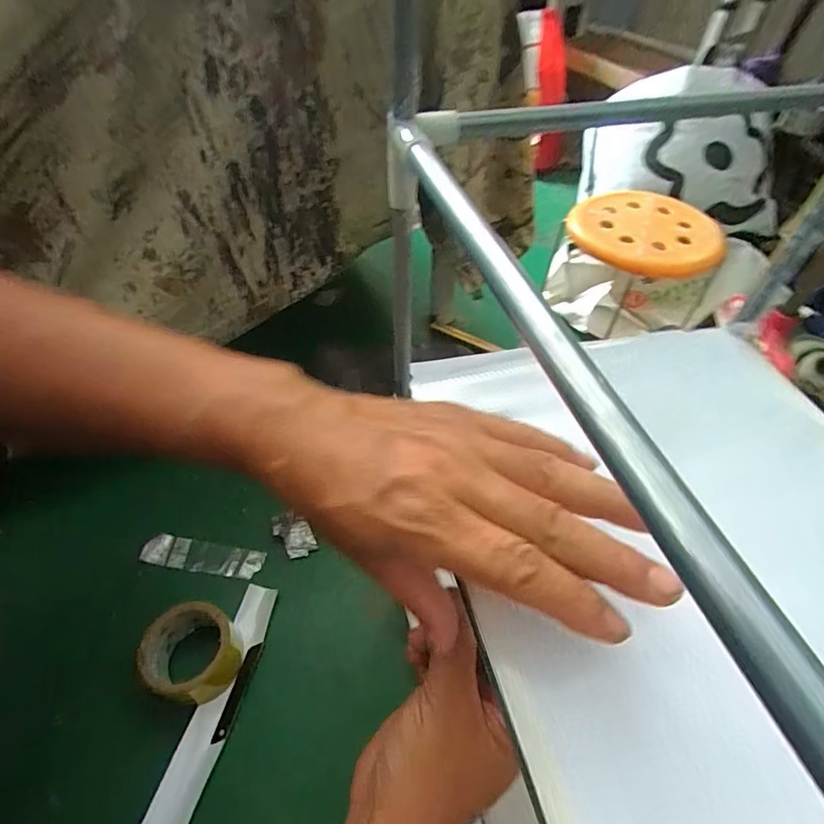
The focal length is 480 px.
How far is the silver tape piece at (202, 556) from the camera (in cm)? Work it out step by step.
Edges: (143, 546), (261, 569)
Physical size ≈ 16.2 cm
Size in the image = √((261 - 143)² + (569 - 546)²) = 120 px
Depth = focal length × physical size / size in the image = 480 × 16.2 / 120 = 64.8 cm
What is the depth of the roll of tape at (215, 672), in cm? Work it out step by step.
Edges: (136, 653), (243, 653)
Physical size ≈ 11.9 cm
Size in the image = 243 - 136 = 107 px
Depth = focal length × physical size / size in the image = 480 × 11.9 / 107 = 53.4 cm
